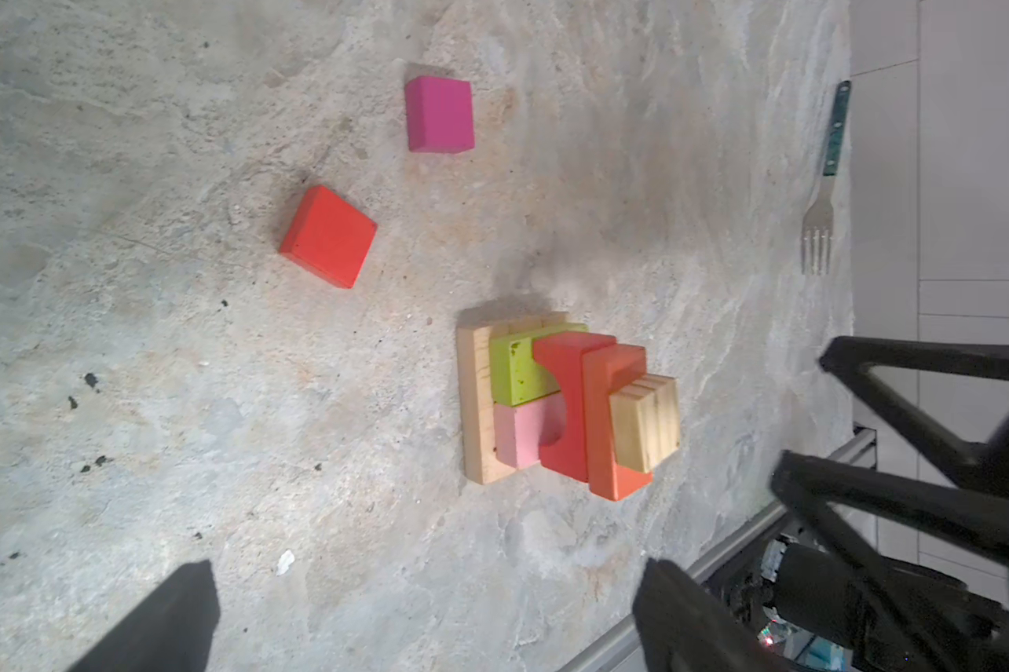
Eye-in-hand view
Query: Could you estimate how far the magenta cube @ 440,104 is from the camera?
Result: 246 mm
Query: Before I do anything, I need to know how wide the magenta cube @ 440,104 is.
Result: 32 mm
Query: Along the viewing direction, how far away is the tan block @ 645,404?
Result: 218 mm
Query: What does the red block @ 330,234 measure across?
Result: 33 mm
